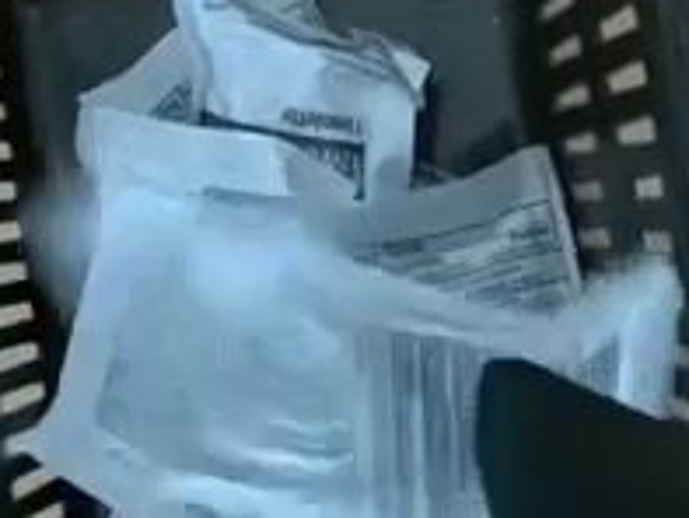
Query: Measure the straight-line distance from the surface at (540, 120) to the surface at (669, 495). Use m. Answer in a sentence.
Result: In the real scene, the surface at (540, 120) and the surface at (669, 495) are separated by 0.109 m, point to point.
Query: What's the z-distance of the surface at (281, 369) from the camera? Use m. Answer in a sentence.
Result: From the lens, the surface at (281, 369) is about 0.161 m away.
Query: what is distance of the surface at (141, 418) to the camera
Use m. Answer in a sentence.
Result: The photo places the surface at (141, 418) at a depth of 0.175 m.
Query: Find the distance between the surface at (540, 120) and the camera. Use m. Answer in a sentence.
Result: Relative to the camera, the surface at (540, 120) sits at a depth of 0.184 m.
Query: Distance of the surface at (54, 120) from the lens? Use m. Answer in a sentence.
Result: The surface at (54, 120) sits 0.190 m from the camera.
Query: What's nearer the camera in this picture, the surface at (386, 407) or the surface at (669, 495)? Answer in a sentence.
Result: From the camera's viewpoint, the closer of the surface at (386, 407) and the surface at (669, 495) is the surface at (669, 495).
